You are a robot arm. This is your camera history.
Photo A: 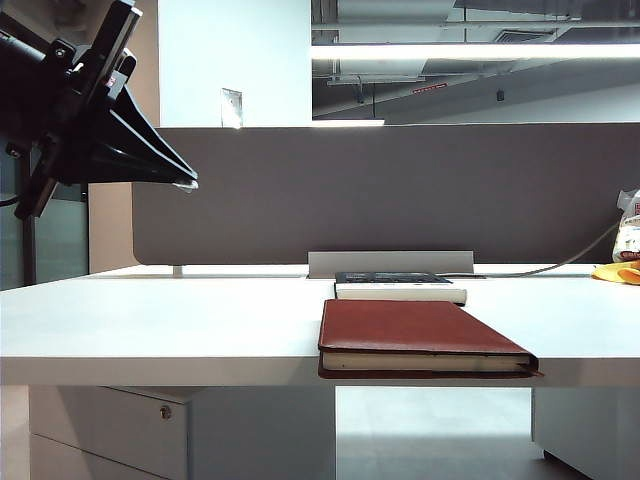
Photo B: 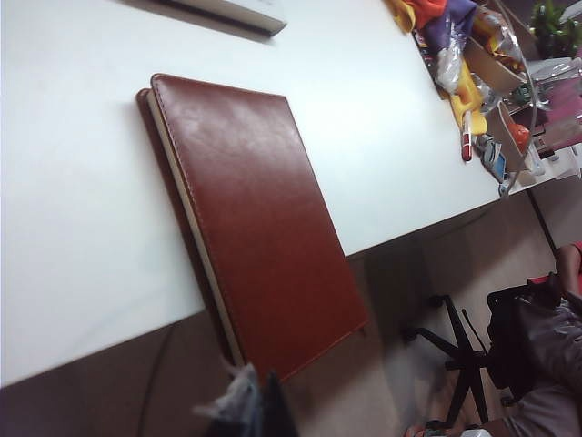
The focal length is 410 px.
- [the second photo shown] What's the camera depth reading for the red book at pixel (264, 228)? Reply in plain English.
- Maybe 298 mm.
